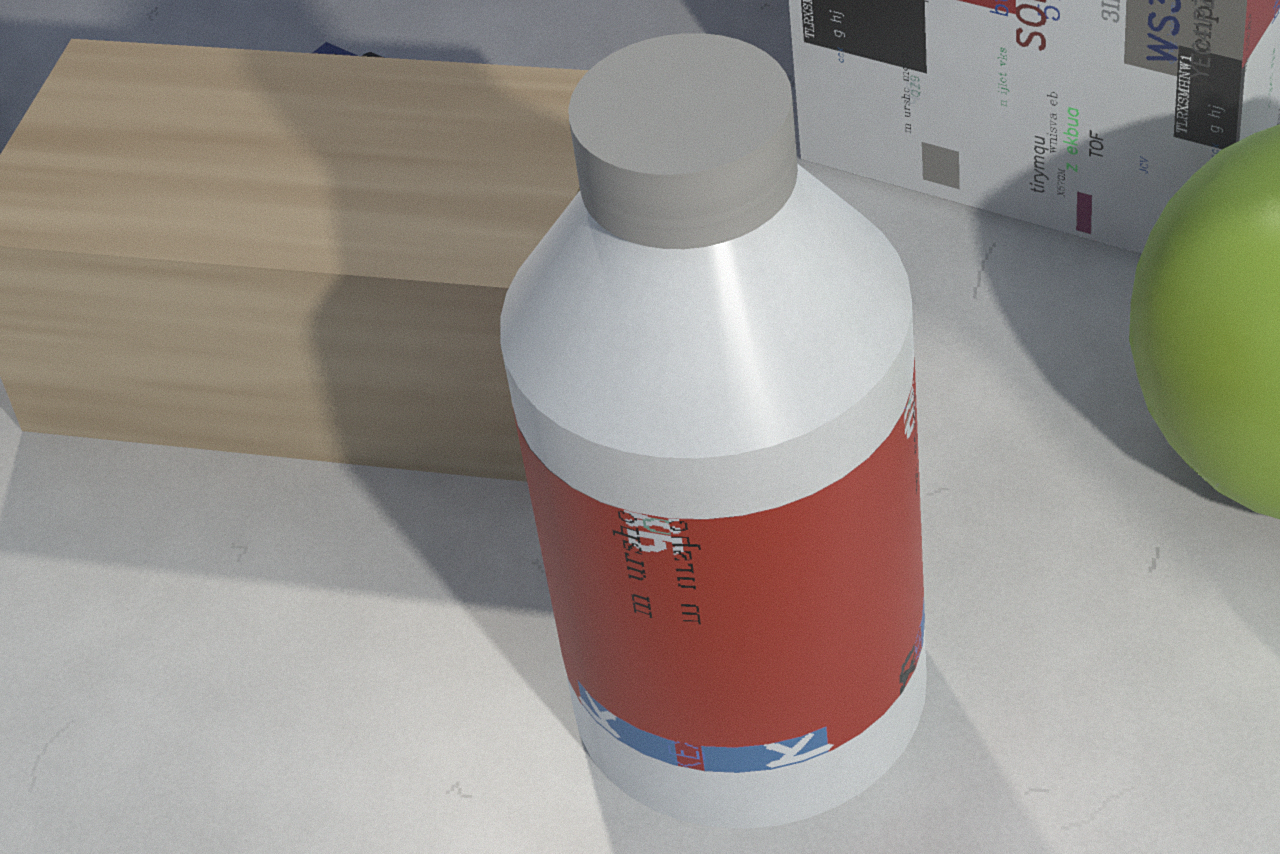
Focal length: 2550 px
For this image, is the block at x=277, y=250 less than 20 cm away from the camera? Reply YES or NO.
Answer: NO.
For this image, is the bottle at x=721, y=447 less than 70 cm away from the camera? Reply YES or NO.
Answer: YES.
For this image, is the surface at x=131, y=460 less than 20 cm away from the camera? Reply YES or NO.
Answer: NO.
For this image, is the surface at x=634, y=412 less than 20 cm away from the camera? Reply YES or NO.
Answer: NO.
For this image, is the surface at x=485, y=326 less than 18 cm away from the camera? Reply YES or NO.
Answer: NO.
